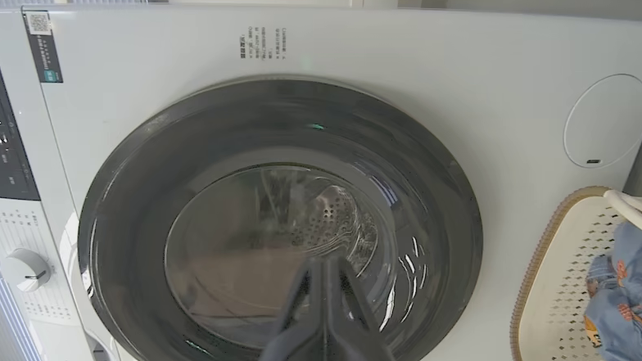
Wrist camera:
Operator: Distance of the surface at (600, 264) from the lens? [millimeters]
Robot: Approximately 477 mm.
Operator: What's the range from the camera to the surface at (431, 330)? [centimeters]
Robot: Roughly 52.3 cm.
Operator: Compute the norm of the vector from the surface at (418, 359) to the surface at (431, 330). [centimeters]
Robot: Around 6.2 cm, point to point.
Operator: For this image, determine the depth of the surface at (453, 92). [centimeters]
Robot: It's 42.6 cm away.
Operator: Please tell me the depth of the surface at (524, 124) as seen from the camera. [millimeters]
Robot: Roughly 449 mm from the viewpoint.
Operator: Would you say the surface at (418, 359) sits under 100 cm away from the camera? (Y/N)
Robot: Y
